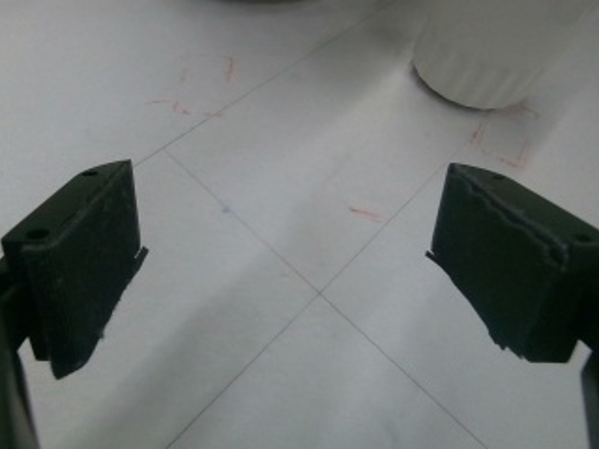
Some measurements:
What's the camera depth reading for the small white cup at <485, 57>?
(A) 0.37 m
(B) 0.73 m
(C) 1.44 m
(D) 0.19 m
D
depth of the spot at <105, 144>
(A) 0.17 m
(B) 0.08 m
A
In this picture, how far from the camera is the spot at <489, 158>?
(A) 0.20 m
(B) 0.11 m
(C) 0.06 m
A
The spot at <58, 53> vs the spot at <268, 332>: is the first one farther from the camera?
(A) Yes
(B) No
A
